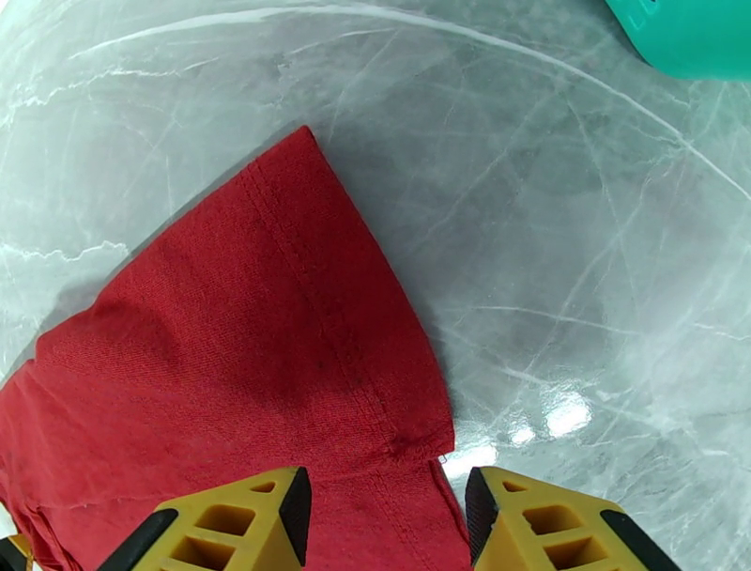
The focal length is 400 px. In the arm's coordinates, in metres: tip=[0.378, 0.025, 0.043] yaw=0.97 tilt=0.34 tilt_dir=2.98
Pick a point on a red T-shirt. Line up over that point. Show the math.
Red T-shirt: at (282, 377)
Going straight down, the gripper lands at: (409, 427)
Gap right in the image ≈ -0.040 m
Gap up in the image ≈ 0.015 m
Image right, in the arm's axes = (cos(yaw), sin(yaw)) = (cos(0.97), sin(0.97)) = (0.565, 0.825)
Image up, in the arm's axes = (-sin(yaw), cos(yaw)) = (-0.825, 0.565)
Move = gap right × image right + gap up × image up = -0.040 × (0.565, 0.825) + 0.015 × (-0.825, 0.565) = (-0.035, -0.025) m
Target = tip + move = (0.378, 0.025) + (-0.035, -0.025) = (0.343, 0.000) m
Length of the move = √((-0.035)² + (-0.025)²) = 0.043 m
Lined up to begin with (within 0.02 m)? 0.043 ≥ 0.02, so no
